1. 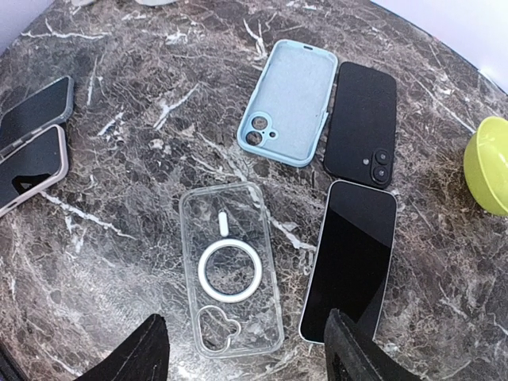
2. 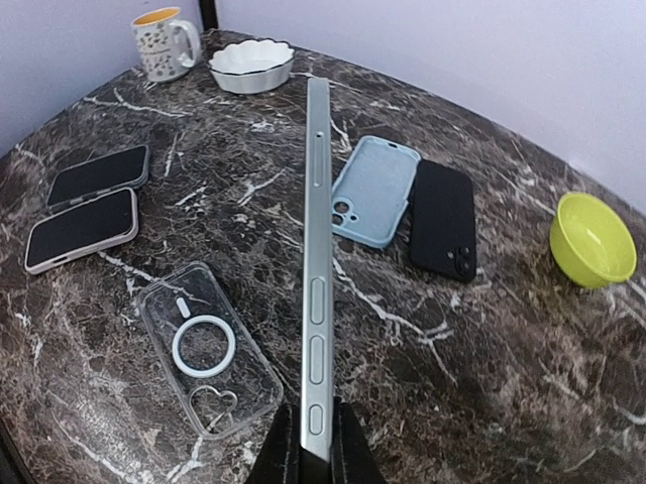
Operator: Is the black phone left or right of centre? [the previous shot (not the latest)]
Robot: right
